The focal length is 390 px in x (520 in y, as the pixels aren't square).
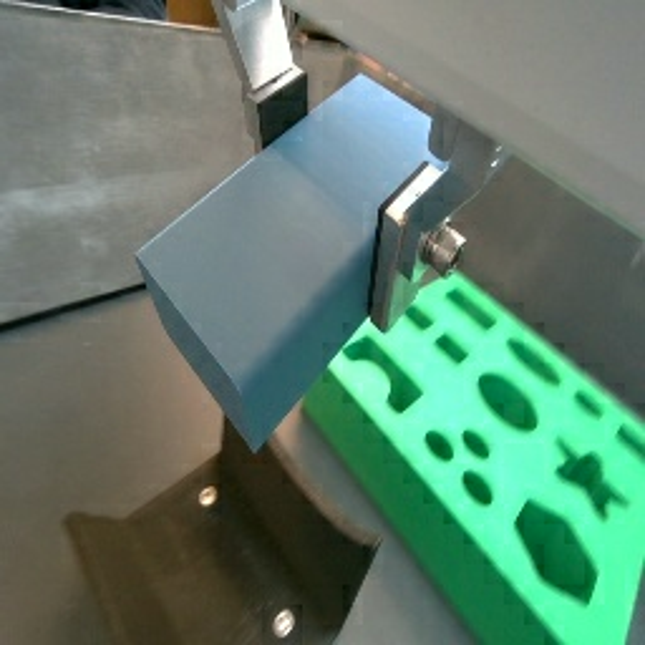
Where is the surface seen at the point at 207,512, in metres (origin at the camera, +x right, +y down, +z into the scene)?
(-0.069, 0.092, 0.252)

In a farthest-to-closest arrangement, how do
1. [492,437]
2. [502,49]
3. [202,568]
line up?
[492,437] > [202,568] > [502,49]

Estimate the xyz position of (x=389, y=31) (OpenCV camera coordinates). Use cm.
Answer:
(1.4, -4.2, 7.6)

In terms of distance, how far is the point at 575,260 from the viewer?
1.568ft

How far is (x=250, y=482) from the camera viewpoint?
10.11 inches

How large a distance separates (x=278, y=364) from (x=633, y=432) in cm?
38.9

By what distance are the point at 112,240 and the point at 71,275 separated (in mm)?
43

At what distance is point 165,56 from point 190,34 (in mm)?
45

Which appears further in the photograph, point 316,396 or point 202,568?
point 316,396

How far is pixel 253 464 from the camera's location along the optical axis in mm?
250

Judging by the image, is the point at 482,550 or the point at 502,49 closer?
the point at 502,49

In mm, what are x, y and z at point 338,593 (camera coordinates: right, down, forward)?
(13, 113, 217)

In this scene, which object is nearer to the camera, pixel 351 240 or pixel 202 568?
pixel 351 240

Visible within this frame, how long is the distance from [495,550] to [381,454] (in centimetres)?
8.2

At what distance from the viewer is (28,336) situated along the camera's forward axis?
0.31m

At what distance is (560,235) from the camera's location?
1.594 feet

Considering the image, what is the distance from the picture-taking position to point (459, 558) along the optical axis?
0.810 feet

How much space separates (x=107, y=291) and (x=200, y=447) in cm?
15.4

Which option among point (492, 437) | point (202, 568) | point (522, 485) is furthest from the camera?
point (492, 437)

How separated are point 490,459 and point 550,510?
0.145ft

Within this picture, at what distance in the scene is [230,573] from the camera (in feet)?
0.76

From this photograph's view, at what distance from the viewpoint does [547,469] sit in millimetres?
289

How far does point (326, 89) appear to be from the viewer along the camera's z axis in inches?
23.49
